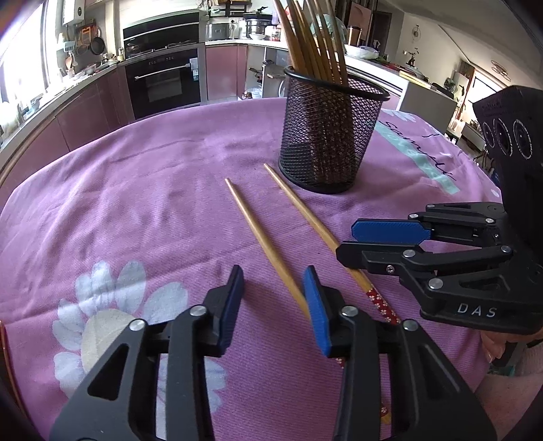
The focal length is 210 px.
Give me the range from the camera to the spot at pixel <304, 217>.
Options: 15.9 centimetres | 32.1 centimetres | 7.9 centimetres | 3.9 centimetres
15.9 centimetres
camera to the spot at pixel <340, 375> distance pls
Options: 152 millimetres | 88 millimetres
88 millimetres
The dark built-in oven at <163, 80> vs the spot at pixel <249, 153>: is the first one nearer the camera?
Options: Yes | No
No
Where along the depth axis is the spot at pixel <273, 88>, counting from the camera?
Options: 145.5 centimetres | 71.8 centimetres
145.5 centimetres
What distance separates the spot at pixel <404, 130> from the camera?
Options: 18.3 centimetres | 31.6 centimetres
31.6 centimetres
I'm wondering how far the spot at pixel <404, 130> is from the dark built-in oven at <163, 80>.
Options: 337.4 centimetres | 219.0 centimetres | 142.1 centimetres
219.0 centimetres
